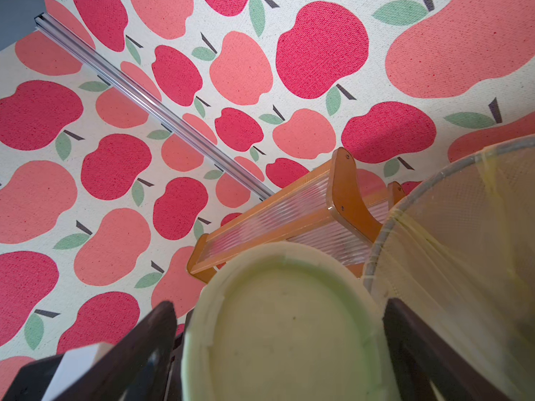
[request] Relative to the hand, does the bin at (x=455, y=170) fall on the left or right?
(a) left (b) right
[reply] b
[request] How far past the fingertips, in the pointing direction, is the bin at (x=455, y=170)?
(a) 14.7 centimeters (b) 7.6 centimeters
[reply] a
